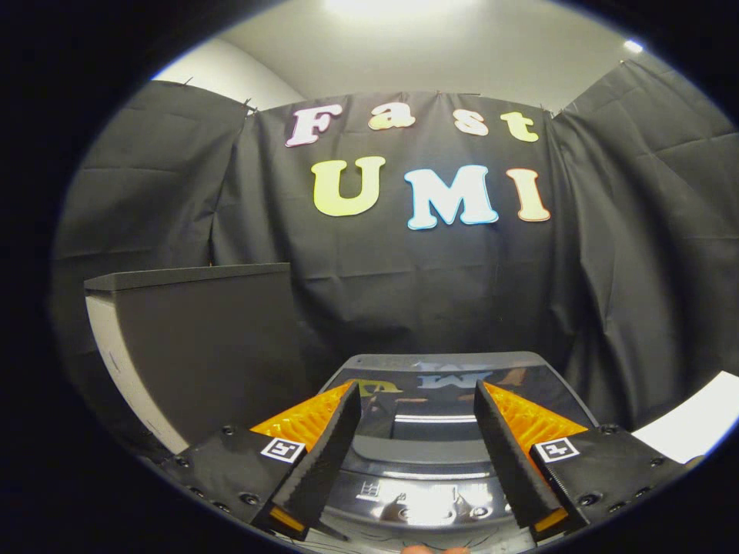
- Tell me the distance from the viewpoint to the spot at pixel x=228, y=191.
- 0.978 meters
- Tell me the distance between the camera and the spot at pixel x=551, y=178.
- 0.847 meters
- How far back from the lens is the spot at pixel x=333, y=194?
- 0.996 meters
